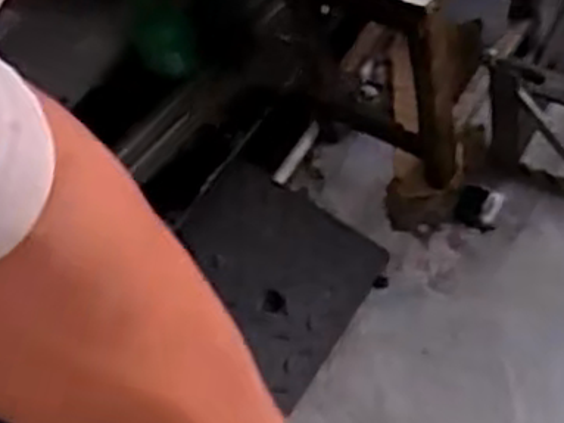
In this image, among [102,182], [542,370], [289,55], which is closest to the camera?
[102,182]

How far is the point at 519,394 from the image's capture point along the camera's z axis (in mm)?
1276

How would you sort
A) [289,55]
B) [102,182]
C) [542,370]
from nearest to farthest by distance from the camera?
[102,182] → [542,370] → [289,55]

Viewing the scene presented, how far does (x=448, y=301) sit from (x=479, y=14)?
1.488ft

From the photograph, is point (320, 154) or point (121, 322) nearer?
point (121, 322)

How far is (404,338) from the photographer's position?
1.332 m

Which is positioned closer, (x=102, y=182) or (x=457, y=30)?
(x=102, y=182)

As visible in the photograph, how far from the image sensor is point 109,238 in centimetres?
35.5

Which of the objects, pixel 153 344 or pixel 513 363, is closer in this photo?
pixel 153 344

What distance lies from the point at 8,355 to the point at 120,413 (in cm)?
4.5

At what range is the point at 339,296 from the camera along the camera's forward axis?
4.555 ft

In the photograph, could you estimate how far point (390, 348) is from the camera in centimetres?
133.1

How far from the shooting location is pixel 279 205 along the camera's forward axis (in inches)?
57.20

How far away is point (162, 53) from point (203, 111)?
0.345 ft

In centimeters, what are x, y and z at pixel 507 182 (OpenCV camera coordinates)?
(30.7, -4.0, 139.3)

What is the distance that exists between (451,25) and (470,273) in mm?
405

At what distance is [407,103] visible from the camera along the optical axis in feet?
5.024

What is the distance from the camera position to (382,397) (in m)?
1.321

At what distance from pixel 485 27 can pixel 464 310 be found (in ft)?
1.495

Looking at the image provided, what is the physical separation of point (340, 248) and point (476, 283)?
0.194 m

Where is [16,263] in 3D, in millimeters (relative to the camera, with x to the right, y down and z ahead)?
(-86, 16, 344)

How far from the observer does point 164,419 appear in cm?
38.6

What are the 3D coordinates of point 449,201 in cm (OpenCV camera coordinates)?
(23.3, -1.4, 142.5)
